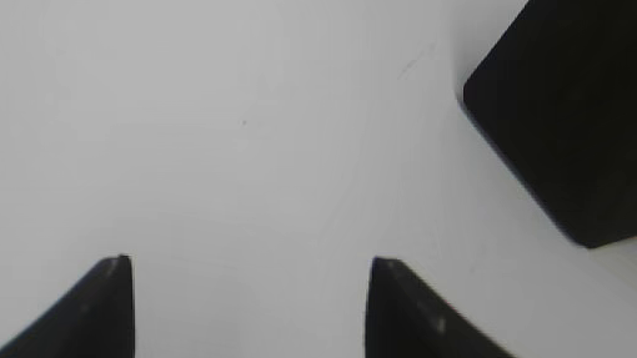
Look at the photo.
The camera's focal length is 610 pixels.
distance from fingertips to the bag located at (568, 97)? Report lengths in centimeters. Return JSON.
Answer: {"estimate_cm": 35}
